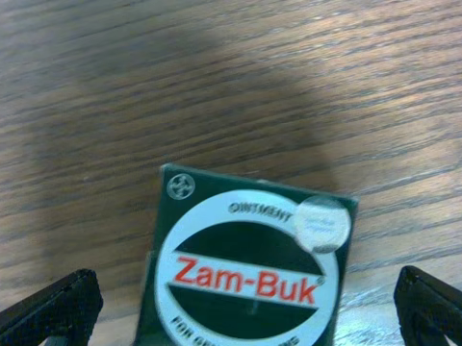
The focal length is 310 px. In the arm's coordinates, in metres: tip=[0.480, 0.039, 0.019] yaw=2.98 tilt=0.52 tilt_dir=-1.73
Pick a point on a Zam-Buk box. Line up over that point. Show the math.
Zam-Buk box: at (244, 273)
Where the gripper would land: (237, 284)
Offset right in the image ≈ 0.001 m
Offset up in the image ≈ 0.003 m
Image right, in the arm's axes = (cos(yaw), sin(yaw)) = (cos(2.98), sin(2.98)) = (-0.987, 0.161)
Image up, in the arm's axes = (-sin(yaw), cos(yaw)) = (-0.161, -0.987)
Move = offset right × image right + offset up × image up = 0.001 × (-0.987, 0.161) + 0.003 × (-0.161, -0.987) = (-0.001, -0.003) m
Target = tip + move = (0.480, 0.039) + (-0.001, -0.003) = (0.479, 0.036) m
Length of the move = √((-0.001)² + (-0.003)²) = 0.003 m
Lined up already (within 0.02 m)? 0.003 < 0.02, so yes
